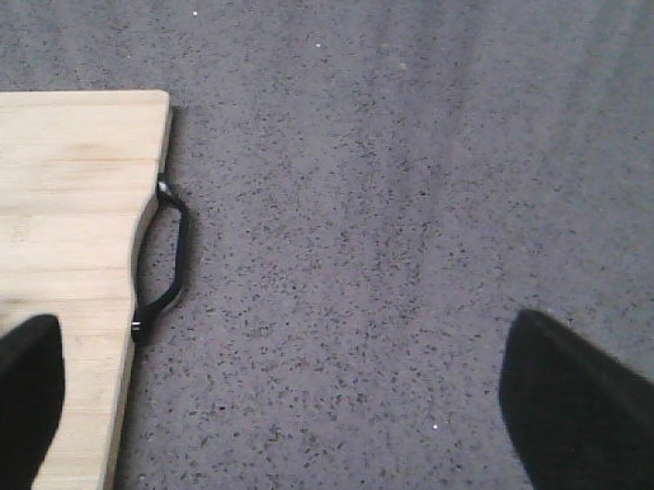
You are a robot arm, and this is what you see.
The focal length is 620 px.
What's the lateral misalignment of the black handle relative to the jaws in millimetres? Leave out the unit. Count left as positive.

73

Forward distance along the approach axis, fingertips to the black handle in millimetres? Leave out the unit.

175

